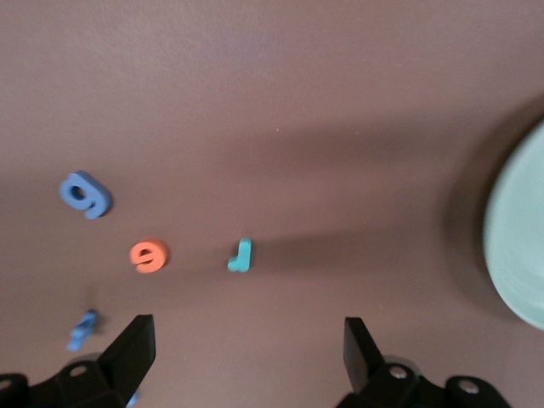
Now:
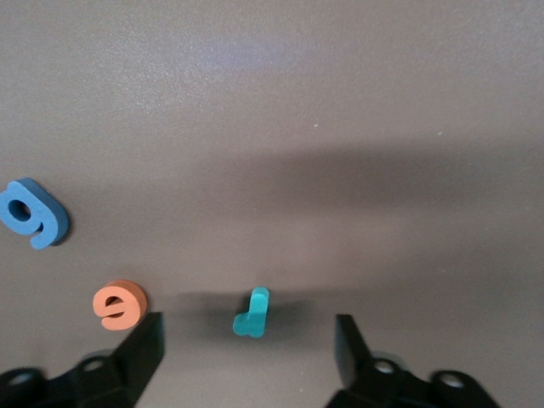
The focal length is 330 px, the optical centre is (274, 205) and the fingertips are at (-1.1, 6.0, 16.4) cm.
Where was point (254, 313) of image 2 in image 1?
[242, 256]
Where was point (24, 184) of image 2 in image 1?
[79, 175]
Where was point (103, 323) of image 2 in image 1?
[137, 268]
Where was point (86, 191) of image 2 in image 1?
[122, 177]
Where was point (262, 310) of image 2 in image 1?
[247, 254]
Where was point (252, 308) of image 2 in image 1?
[240, 252]
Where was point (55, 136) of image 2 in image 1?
[99, 139]
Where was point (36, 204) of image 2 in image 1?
[88, 188]
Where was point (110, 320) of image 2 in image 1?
[143, 265]
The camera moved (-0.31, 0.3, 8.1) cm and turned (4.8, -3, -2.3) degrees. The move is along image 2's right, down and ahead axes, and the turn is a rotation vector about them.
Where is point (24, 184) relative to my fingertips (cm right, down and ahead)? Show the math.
In image 1: (79, 175)
Lens distortion: small
Without the rotation = (79, 175) rotated by (-4.8, 3, 2.3) degrees = (103, 196)
Parallax in x = 103 - 24 = 79 px
Pixels from centre = 103 - 274 = -171 px
Depth = (focal length × move right - pixels from centre × move ahead) / parallax = (330 × (-0.31) - (-171) × 8.1) / 79 = (-102.3 - (-1385.1)) / 79 = 1282.8 / 79 = 16.2 cm
Right of the camera ≈ -12.4 cm
Down from the camera ≈ -1.0 cm
From the fingertips = (right, down, depth) - fingertips = (-12.4, -1.0, 16.2) - (-1.1, 6.0, 16.4) = (-11.3, -7.0, -0.2) cm
Is that point where the fingertips would close? no
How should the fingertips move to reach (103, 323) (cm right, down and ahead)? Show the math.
In image 1: (137, 268)
Lens distortion: small
Without the rotation = (137, 268) rotated by (-4.8, 3, 2.3) degrees = (152, 290)
Parallax in x = 152 - 103 = 49 px
Pixels from centre = 152 - 274 = -122 px
Depth = (focal length × move right - pixels from centre × move ahead) / parallax = (330 × (-0.31) - (-122) × 8.1) / 49 = (-102.3 - (-988.2)) / 49 = 885.9 / 49 = 18.1 cm
Right of the camera ≈ -9.5 cm
Down from the camera ≈ 6.6 cm
From the fingertips = (right, down, depth) - fingertips = (-9.5, 6.6, 18.1) - (-1.1, 6.0, 16.4) = (-8.4, 0.6, 1.7) cm
Is that point where the fingertips would close? no
